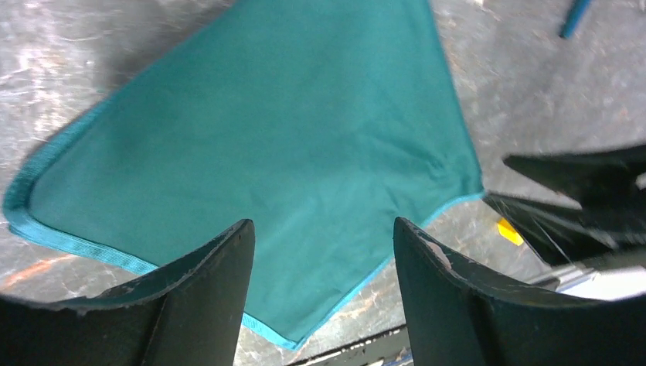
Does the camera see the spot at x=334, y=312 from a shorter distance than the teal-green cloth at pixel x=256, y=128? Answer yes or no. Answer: No.
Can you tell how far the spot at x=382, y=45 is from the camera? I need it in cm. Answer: ~20.8 cm.
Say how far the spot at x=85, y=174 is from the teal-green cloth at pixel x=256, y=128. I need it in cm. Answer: ~8.8 cm.
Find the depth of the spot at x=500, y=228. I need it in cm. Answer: ~39.3 cm.
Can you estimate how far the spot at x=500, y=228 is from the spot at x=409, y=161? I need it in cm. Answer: ~20.2 cm.
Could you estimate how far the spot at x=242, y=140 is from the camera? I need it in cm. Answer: ~19.4 cm.
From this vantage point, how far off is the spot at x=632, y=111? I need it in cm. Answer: ~43.1 cm.
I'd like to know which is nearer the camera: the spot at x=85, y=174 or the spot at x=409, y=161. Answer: The spot at x=85, y=174.
